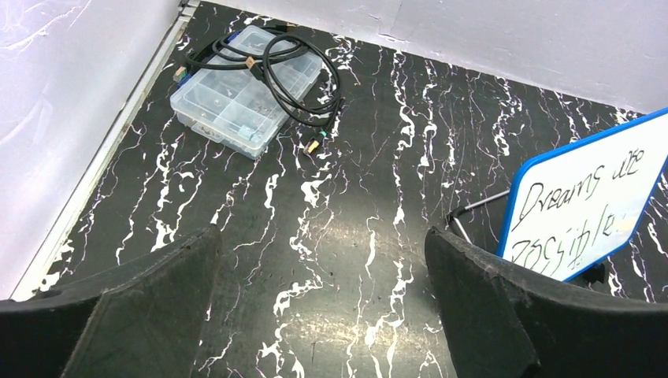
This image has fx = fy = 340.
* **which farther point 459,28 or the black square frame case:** Not found.
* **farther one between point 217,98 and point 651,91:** Point 651,91.
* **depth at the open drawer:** Not in view.
